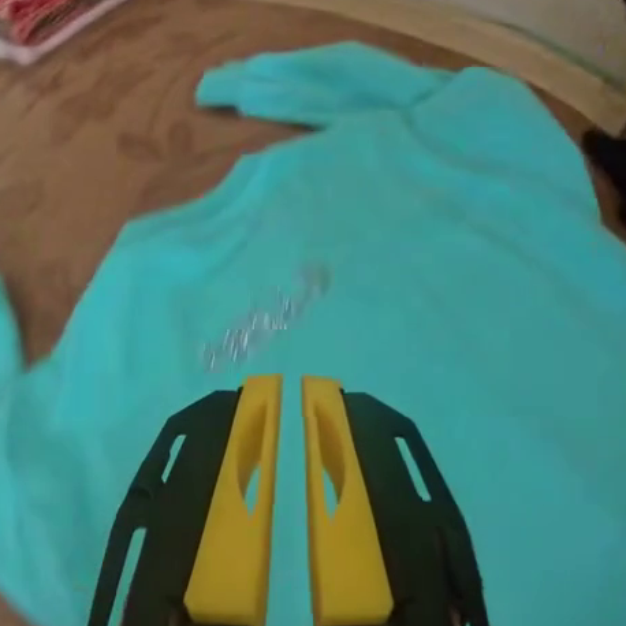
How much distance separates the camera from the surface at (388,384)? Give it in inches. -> That's 11.0 inches.
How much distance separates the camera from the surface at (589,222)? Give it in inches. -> That's 12.7 inches.
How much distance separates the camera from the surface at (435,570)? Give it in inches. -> That's 2.4 inches.
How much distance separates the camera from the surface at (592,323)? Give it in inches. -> That's 11.4 inches.
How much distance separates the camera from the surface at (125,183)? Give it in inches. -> That's 17.4 inches.
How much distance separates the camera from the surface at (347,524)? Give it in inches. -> That's 2.8 inches.
